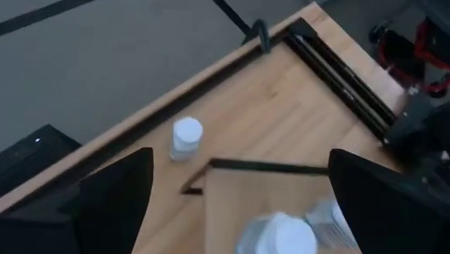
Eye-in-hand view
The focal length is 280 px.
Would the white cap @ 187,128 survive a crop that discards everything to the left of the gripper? no
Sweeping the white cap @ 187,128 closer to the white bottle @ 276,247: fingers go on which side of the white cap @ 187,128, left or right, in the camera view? left
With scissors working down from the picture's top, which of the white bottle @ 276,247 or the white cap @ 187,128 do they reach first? the white cap
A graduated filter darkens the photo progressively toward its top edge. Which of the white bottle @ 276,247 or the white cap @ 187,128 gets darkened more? the white cap
